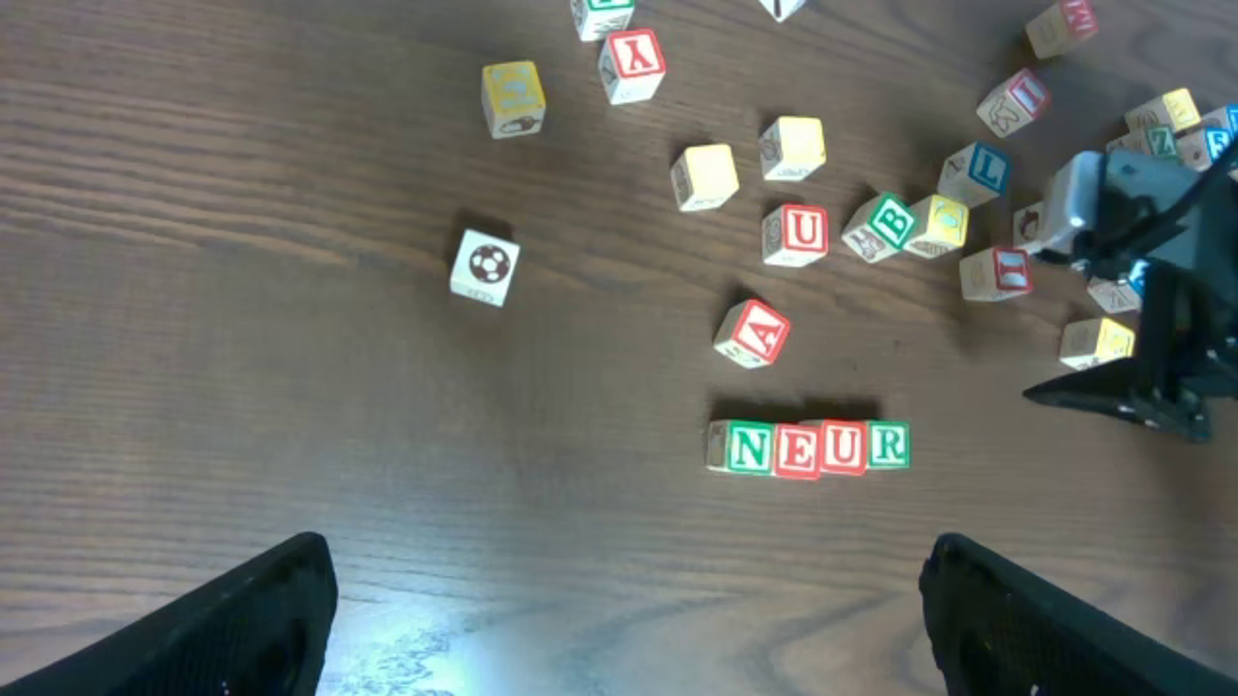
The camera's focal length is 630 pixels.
Input: Planning a pinch grasp: is the yellow-faced cube @ (x=513, y=97) narrower than the 0.5 inches finger gap? Reply YES or NO.
Output: NO
Input: Is the patterned cube @ (x=797, y=223)'s width under 1 inch? Reply YES or NO.
Output: NO
